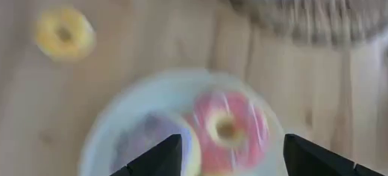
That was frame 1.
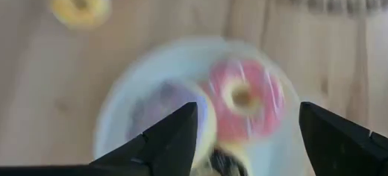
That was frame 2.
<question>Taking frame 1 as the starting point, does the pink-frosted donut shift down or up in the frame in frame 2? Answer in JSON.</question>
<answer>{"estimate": "up"}</answer>
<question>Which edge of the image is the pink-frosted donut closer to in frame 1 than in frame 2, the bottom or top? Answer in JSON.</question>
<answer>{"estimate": "bottom"}</answer>
